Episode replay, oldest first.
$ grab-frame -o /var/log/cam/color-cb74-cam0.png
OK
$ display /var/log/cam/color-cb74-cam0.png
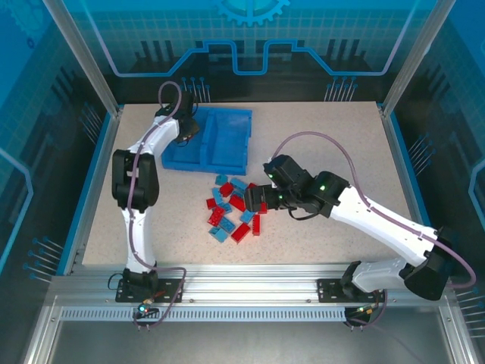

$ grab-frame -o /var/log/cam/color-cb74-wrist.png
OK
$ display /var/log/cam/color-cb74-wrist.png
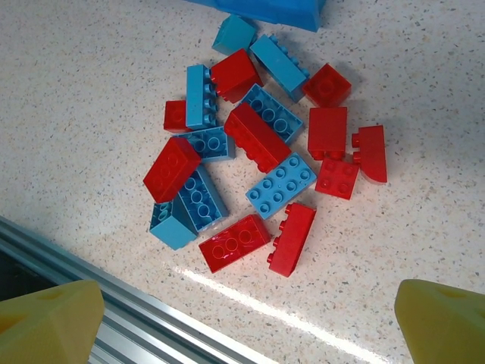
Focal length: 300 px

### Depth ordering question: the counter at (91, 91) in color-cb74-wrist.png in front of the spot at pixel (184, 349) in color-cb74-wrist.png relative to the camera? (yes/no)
No

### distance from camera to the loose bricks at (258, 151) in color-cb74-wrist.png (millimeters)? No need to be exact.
About 276 mm

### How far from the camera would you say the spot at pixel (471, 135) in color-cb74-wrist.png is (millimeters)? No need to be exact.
About 246 mm

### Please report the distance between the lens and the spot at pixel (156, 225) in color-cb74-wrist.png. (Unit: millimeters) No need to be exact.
About 297 mm

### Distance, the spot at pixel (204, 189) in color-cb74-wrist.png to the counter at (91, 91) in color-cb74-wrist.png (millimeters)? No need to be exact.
About 221 mm

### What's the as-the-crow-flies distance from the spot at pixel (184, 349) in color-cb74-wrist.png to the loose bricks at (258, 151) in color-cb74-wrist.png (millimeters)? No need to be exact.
About 227 mm

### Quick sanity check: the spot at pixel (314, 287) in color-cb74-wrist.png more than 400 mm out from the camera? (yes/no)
No

